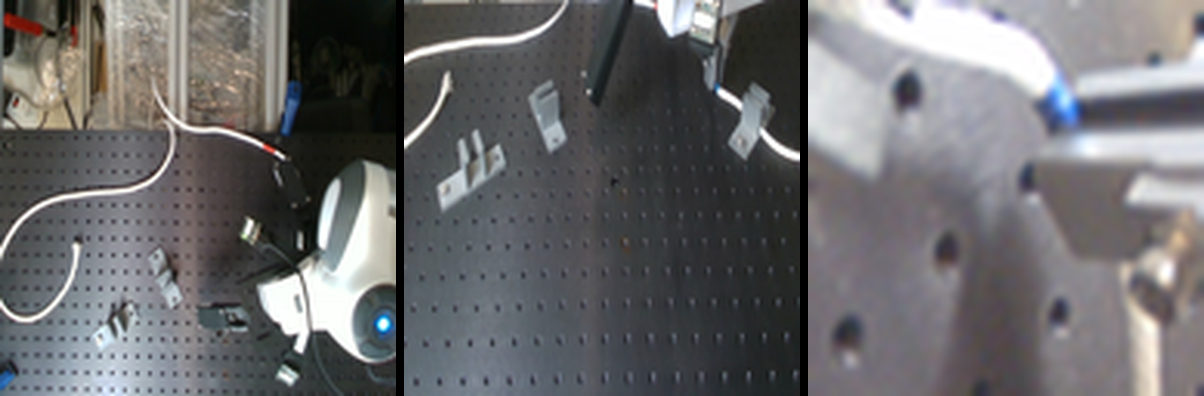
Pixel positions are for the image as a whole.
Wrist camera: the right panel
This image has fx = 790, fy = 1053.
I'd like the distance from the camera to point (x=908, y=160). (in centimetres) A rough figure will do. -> Somewhere near 14 cm.
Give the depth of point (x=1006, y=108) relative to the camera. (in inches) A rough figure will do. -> The depth is 6 in.
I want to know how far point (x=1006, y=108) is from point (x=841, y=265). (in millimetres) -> 44 mm or so.
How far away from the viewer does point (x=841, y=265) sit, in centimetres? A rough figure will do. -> Maybe 13 cm.
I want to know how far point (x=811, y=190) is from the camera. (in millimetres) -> 128 mm.
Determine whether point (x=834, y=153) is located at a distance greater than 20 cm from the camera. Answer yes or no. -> no
